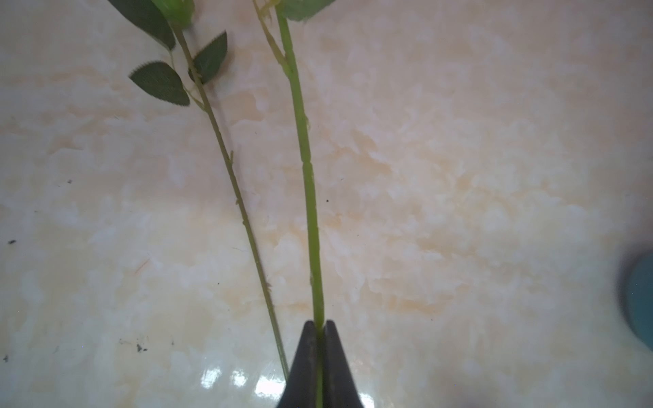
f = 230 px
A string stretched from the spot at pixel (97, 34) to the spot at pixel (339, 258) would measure 0.280 m.
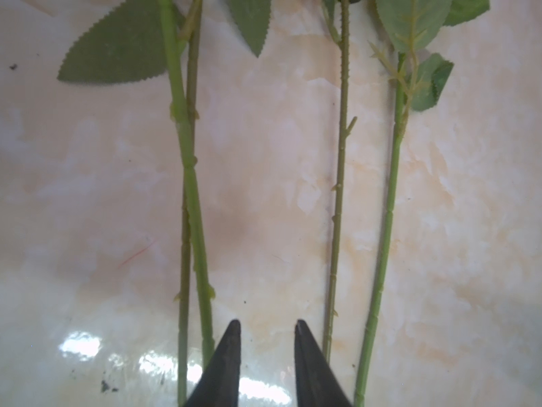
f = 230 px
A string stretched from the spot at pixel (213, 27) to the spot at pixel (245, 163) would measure 0.068 m.
